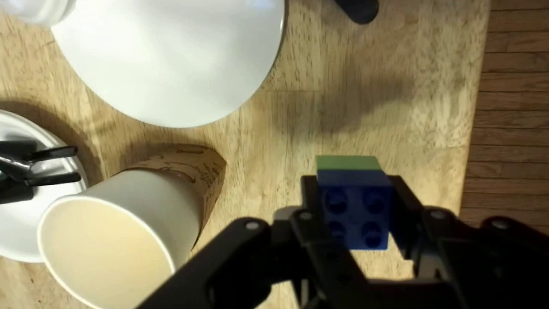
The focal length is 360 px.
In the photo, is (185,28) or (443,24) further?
(185,28)

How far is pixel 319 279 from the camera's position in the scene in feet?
0.29

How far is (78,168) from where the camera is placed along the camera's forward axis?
29.7 cm

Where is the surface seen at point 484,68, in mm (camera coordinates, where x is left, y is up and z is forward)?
(-640, 262, 1079)

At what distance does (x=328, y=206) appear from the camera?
15.4 cm

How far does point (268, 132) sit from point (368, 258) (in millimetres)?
139

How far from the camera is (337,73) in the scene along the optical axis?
259 millimetres

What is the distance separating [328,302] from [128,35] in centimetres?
25.7

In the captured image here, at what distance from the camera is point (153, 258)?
0.735 feet

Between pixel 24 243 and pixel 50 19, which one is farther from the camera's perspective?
pixel 24 243

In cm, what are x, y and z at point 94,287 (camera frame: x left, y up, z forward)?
(11.5, -8.5, 23.6)

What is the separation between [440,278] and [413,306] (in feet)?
0.05

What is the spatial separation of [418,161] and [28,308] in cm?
45.1

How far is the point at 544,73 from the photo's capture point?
1.05m

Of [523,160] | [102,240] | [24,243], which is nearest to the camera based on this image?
[102,240]

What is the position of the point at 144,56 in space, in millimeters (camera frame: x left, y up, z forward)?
(98, 74, 276)

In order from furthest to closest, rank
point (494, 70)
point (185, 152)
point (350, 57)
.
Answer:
1. point (494, 70)
2. point (185, 152)
3. point (350, 57)

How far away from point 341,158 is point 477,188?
123.6 cm

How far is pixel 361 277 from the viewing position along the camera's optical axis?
0.09m

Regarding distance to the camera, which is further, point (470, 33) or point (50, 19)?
point (50, 19)

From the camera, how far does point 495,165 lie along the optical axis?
3.872 feet

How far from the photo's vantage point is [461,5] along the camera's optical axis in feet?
0.75

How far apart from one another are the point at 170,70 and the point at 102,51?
0.06 m
